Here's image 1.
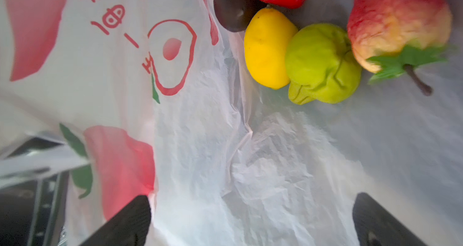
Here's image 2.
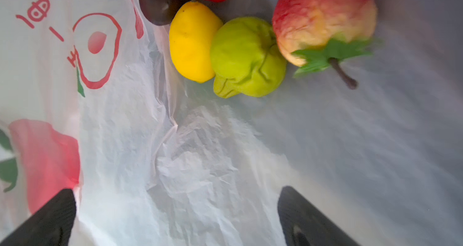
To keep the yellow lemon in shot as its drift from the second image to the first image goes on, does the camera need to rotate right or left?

Right.

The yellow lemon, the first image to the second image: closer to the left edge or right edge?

Left edge.

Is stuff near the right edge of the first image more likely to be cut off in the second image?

No.

